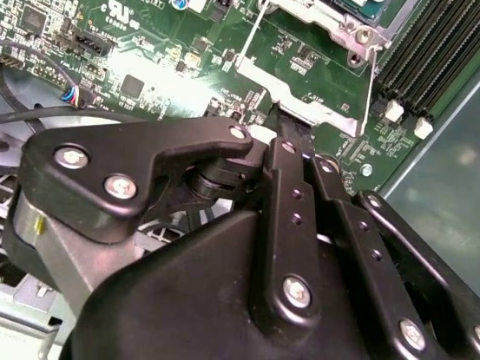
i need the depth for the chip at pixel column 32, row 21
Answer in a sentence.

The camera is 17.7 cm from the chip at pixel column 32, row 21.

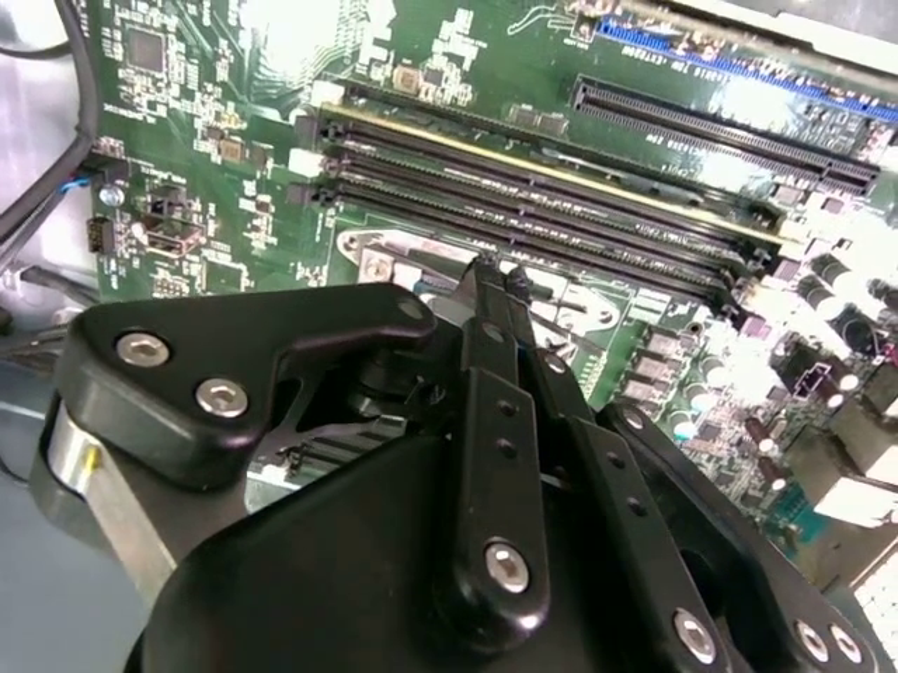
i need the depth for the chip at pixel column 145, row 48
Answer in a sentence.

The camera is 17.2 cm from the chip at pixel column 145, row 48.

